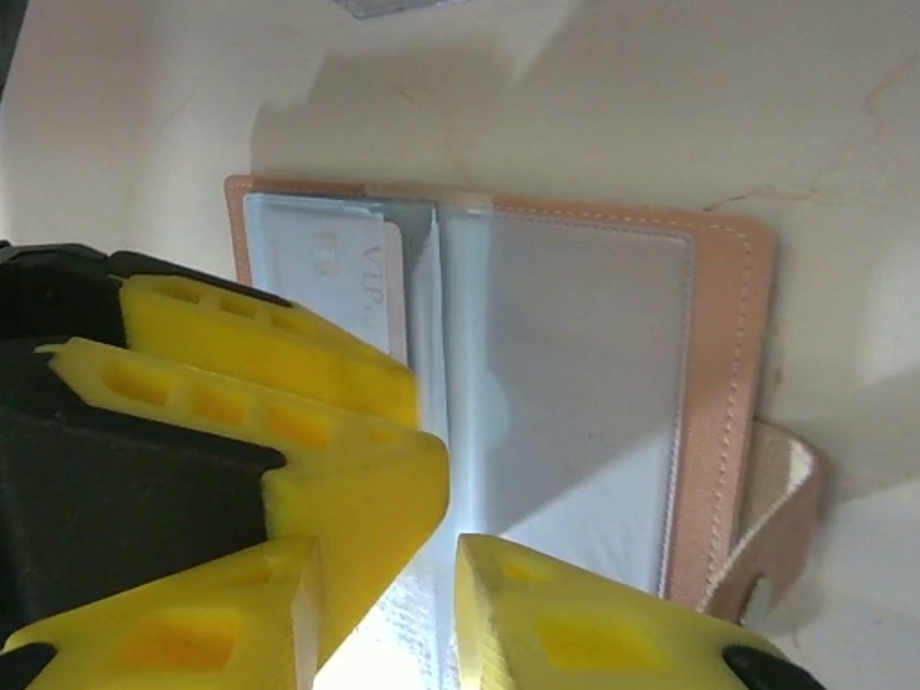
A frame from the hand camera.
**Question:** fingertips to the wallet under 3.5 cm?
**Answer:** No

